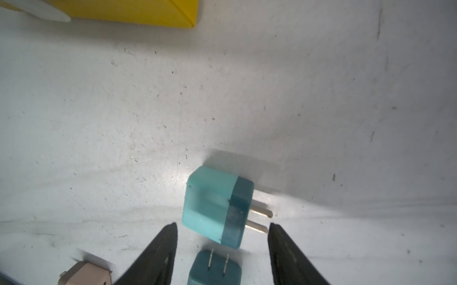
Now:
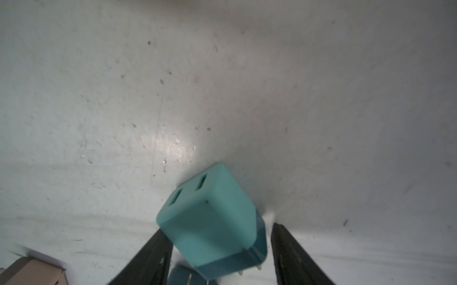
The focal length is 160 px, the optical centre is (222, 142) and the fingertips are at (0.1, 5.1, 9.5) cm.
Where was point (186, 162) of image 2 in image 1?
[200, 147]
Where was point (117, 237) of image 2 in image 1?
[153, 227]
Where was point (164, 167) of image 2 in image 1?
[186, 155]
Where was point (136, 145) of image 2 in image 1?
[167, 141]
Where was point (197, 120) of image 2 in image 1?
[205, 114]
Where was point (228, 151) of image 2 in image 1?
[228, 132]
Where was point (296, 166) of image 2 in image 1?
[279, 134]
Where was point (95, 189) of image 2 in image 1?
[138, 183]
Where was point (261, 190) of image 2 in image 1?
[258, 159]
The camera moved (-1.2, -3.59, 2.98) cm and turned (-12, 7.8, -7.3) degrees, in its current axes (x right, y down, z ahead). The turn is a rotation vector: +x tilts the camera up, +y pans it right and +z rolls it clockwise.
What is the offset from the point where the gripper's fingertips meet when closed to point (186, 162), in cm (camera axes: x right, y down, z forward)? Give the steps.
In image 1: (200, 147)
Lens distortion: small
Corrected for the turn = (200, 147) rotated by (12, -7.8, 7.3) degrees = (178, 108)
Shift in y = 108 − 162 = -54 px
Pixels from centre = 108 − 142 = -34 px
Depth = (focal length × move down − pixels from centre × move ahead) ÷ shift = (160 × (-3.59) − (-34) × 2.98) ÷ (-54) = (-574.4 − (-101.32)) ÷ (-54) = -473.08 ÷ (-54) = 8.8 cm
Right of the camera = (x − centre x) × depth ÷ focal length = (186 − 222) × 8.8 ÷ 160 = -2.0 cm
Down from the camera = (y − centre y) × depth ÷ focal length = (162 − 142) × 8.8 ÷ 160 = 1.1 cm
From the fingertips = (right, down, depth) − fingertips = (-2.0, 1.1, 8.8) − (0.1, 5.1, 9.5) = (-2.1, -4.0, -0.7) cm
Would the fingertips close on that exact spot? no
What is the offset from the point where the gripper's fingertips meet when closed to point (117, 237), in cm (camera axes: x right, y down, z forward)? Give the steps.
In image 1: (153, 227)
Lens distortion: small
Corrected for the turn = (153, 227) rotated by (12, -7.8, 7.3) degrees = (124, 182)
Shift in y = 182 − 237 = -55 px
Pixels from centre = 182 − 142 = 40 px
Depth = (focal length × move down − pixels from centre × move ahead) ÷ shift = (160 × (-3.59) − 40 × 2.98) ÷ (-55) = (-574.4 − 119.2) ÷ (-55) = -693.6 ÷ (-55) = 12.6 cm
Right of the camera ≈ -8.3 cm
Down from the camera ≈ 7.0 cm
From the fingertips = (right, down, depth) − fingertips = (-8.3, 7.0, 12.6) − (0.1, 5.1, 9.5) = (-8.4, 1.9, 3.1) cm
Would the fingertips close on that exact spot? no
